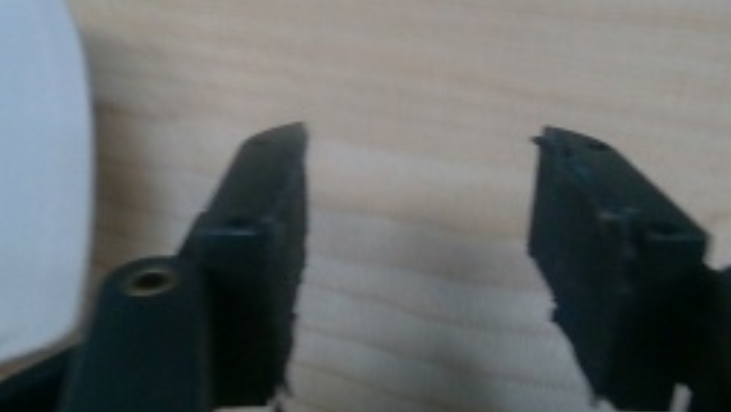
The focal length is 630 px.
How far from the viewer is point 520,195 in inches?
5.94

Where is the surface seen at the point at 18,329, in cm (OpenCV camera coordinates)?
(-7.1, 2.5, 13.1)

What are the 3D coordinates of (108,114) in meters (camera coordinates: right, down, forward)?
(-0.068, -0.024, 0.165)

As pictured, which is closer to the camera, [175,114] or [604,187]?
[604,187]

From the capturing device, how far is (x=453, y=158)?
157 millimetres

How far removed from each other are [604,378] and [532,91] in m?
0.105

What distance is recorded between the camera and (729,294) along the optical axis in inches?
2.69

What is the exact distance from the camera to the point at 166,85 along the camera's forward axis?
17.0 centimetres

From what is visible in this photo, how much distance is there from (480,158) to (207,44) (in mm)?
84

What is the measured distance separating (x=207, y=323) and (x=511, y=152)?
4.23 inches

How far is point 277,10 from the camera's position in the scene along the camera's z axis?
7.30 inches

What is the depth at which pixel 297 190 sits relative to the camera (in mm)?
89

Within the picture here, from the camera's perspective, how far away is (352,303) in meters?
0.137

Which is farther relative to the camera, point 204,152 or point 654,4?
point 654,4

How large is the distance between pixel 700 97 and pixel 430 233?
0.085m

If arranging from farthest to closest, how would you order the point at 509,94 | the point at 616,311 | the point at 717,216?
the point at 509,94 → the point at 717,216 → the point at 616,311

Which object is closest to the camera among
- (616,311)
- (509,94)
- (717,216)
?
(616,311)

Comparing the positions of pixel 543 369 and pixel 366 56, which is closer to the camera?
pixel 543 369

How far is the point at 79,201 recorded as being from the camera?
0.146 metres

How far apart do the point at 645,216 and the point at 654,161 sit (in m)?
0.092

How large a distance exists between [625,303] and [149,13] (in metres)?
0.163

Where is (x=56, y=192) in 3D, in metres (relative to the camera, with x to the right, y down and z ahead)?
(-0.072, -0.003, 0.146)

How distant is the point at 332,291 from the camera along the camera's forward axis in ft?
0.454
